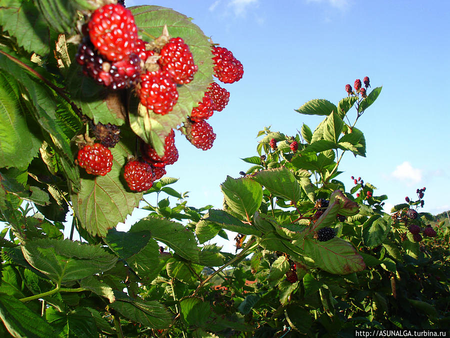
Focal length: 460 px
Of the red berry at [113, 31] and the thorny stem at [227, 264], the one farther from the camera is the thorny stem.
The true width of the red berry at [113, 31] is 19 mm.
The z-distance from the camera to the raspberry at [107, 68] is 189 mm.
